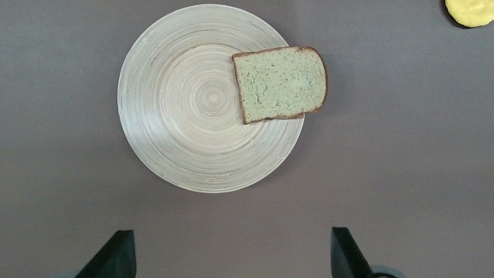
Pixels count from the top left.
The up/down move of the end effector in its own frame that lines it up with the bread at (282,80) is 3.0 in up.
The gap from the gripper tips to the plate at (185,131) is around 16.3 in.
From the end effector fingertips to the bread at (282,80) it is 14.6 in.
